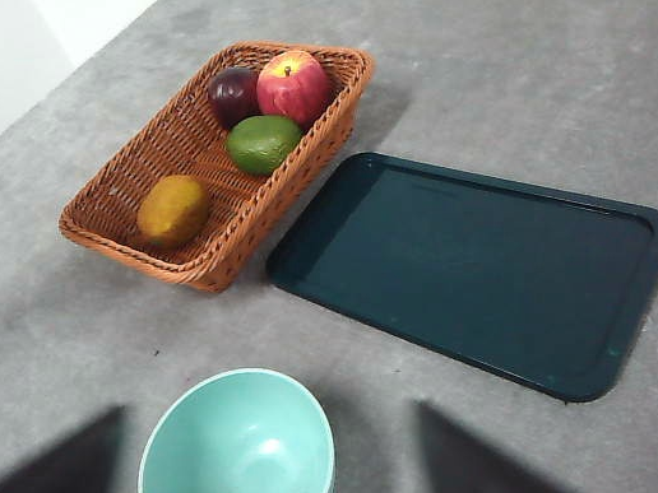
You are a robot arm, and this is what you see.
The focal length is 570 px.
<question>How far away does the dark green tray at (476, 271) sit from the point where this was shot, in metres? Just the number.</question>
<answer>0.423</answer>
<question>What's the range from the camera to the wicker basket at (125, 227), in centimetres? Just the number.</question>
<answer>56.8</answer>
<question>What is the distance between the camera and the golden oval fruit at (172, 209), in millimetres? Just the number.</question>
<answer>496</answer>
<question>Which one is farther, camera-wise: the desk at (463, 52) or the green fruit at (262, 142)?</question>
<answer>desk</answer>
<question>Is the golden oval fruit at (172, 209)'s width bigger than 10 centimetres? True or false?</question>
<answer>False</answer>
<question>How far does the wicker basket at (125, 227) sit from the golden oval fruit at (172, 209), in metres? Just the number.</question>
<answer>0.093</answer>
